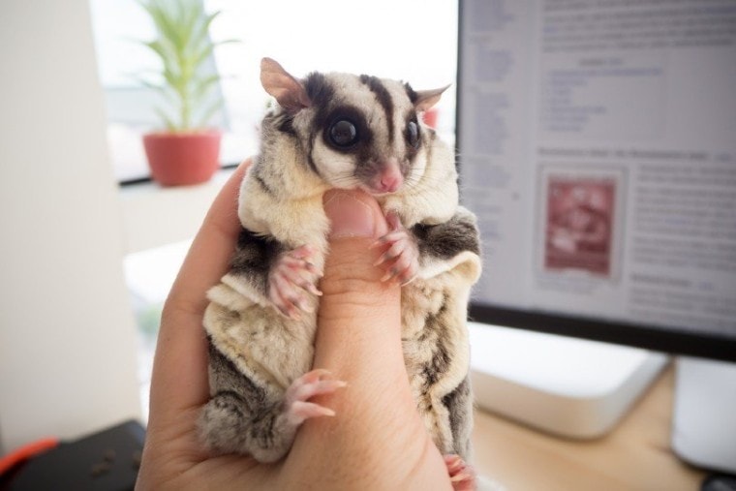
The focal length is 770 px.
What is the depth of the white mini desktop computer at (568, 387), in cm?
33.4
